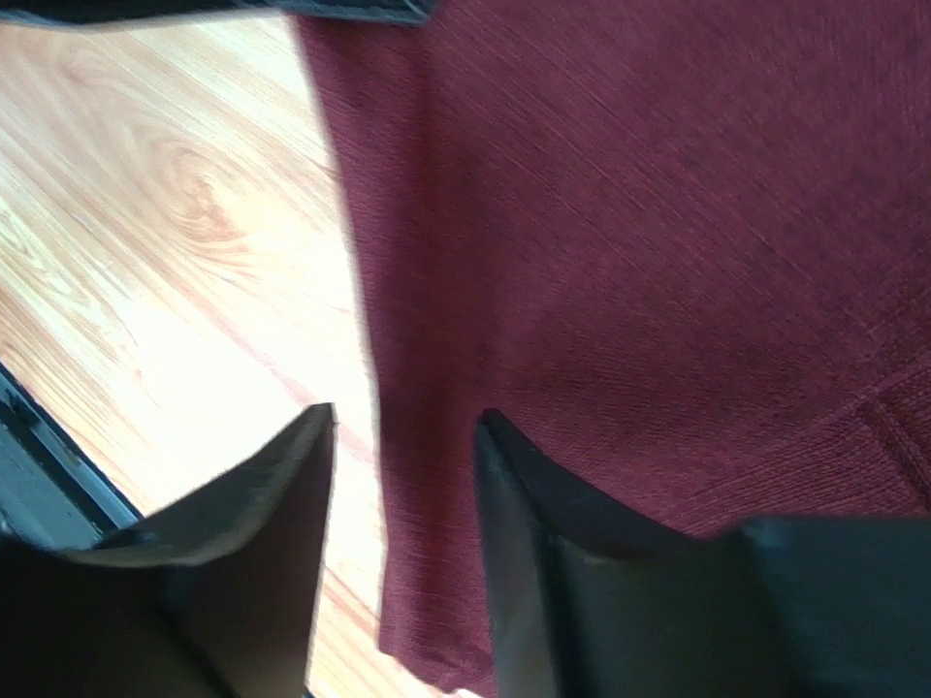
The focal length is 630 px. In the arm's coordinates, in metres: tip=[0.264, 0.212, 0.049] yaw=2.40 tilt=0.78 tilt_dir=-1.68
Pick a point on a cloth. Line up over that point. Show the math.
Cloth: at (689, 192)
Going straight down, the gripper lands at: (452, 385)
Error right in the picture ≈ 0.054 m
Error up in the picture ≈ 0.052 m
Picture right, in the arm's axes = (cos(yaw), sin(yaw)) = (cos(2.40), sin(2.40)) = (-0.737, 0.675)
Picture up, in the arm's axes = (-sin(yaw), cos(yaw)) = (-0.675, -0.737)
Move = error right × picture right + error up × picture up = 0.054 × (-0.737, 0.675) + 0.052 × (-0.675, -0.737) = (-0.075, -0.002) m
New position = tip + move = (0.264, 0.212) + (-0.075, -0.002) = (0.189, 0.210) m
Length of the move = √((-0.075)² + (-0.002)²) = 0.075 m
Lined up to begin with (within 0.02 m)? 0.075 ≥ 0.02, so no
